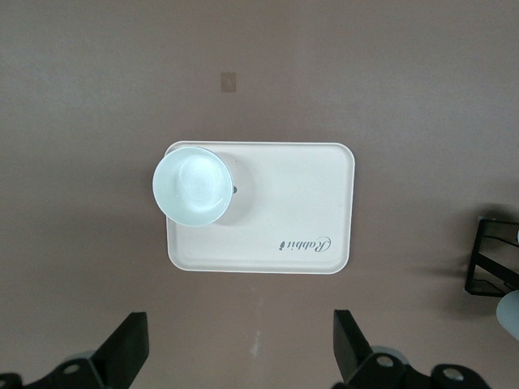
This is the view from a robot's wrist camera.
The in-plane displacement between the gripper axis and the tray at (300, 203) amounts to 0.073 metres right and 0.023 metres up.
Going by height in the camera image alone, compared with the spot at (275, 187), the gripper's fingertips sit lower.
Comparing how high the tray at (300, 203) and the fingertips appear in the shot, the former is higher.
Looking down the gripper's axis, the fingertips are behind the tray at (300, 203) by 0.360 metres.
